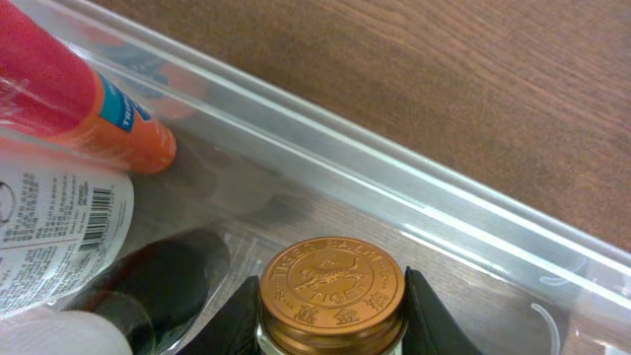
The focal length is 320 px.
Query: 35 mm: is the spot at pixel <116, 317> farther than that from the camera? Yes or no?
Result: yes
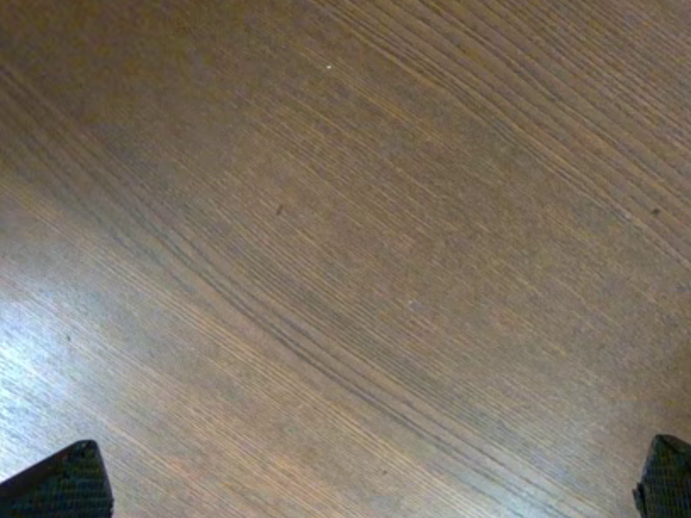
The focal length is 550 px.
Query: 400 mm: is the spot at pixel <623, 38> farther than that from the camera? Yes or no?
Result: no
